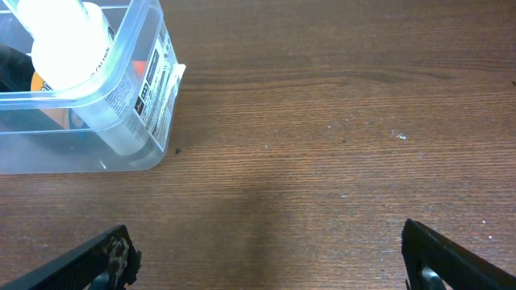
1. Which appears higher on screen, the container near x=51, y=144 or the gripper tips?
the container near x=51, y=144
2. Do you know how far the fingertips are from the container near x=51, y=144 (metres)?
0.164 metres
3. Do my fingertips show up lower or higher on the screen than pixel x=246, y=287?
higher
